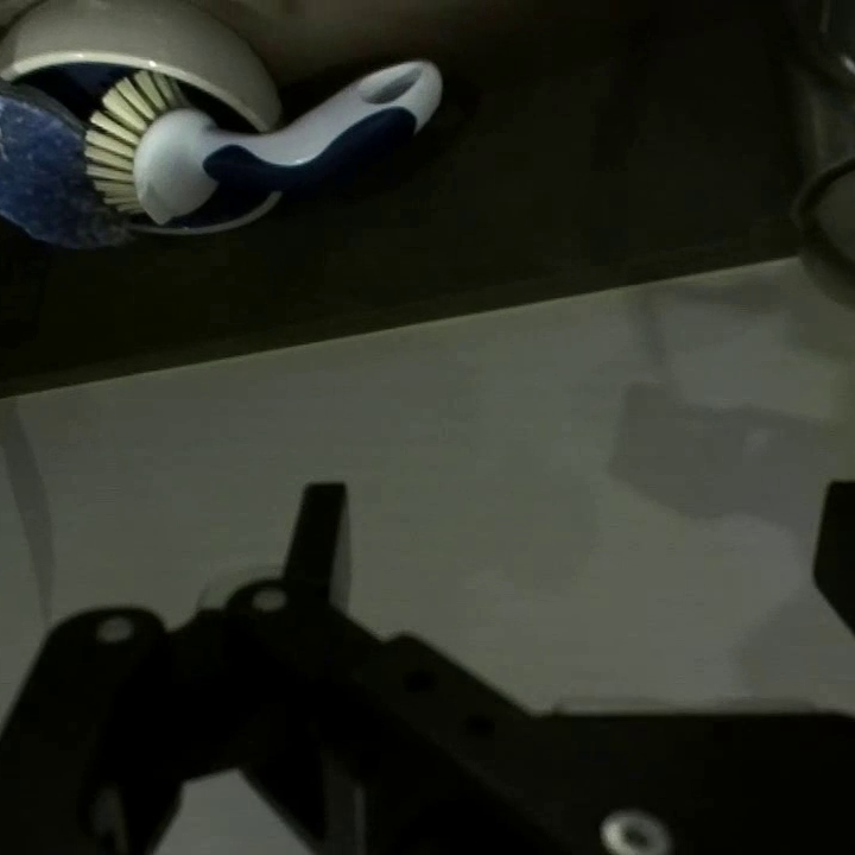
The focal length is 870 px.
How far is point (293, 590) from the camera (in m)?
0.12
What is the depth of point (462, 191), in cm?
40.9
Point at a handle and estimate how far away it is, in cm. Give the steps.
Location: (374, 114)
Opposite edges: (209, 176), (441, 93)
Apparent size = √((441 - 209)² + (176 - 93)²) = 246 px
Physical size ≈ 10.6 cm
Distance = focal length × physical size / apparent size = 870 × 10.6 / 246 = 37.5 cm
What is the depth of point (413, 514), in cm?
40.3
